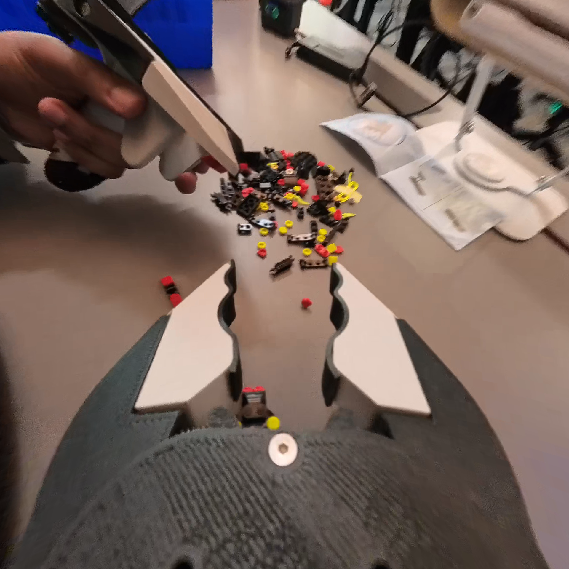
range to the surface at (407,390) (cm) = 7
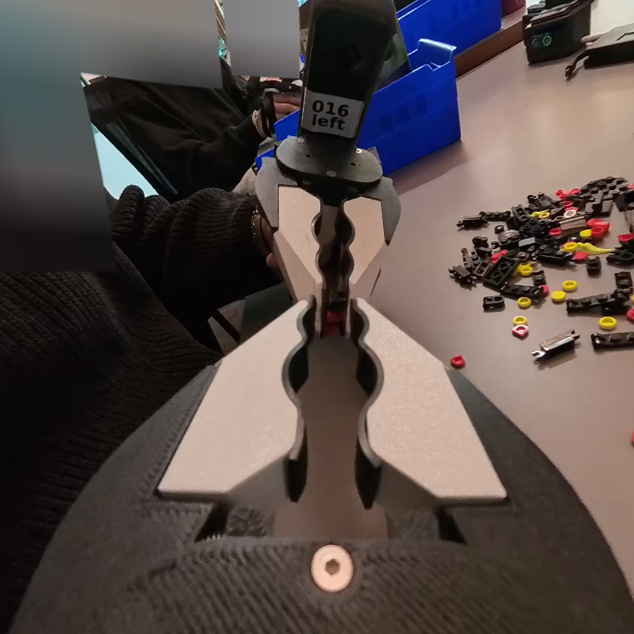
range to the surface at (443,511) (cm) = 6
